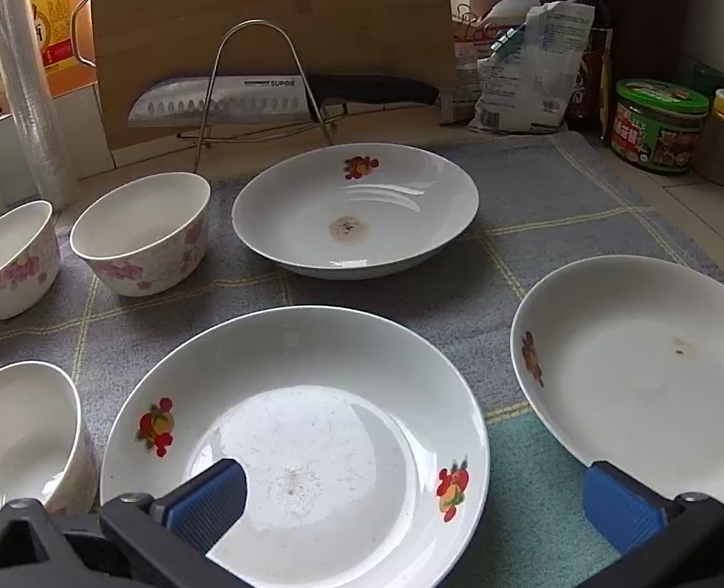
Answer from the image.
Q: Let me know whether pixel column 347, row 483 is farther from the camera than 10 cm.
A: yes
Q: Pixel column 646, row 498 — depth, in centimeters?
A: The camera is 9.6 cm from pixel column 646, row 498.
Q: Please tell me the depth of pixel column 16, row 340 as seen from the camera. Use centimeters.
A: Approximately 32.4 cm.
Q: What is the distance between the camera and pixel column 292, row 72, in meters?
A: The camera is 0.449 m from pixel column 292, row 72.
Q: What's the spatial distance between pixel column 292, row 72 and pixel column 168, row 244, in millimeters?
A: roughly 228 mm
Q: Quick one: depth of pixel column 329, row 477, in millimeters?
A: It's 230 mm away.
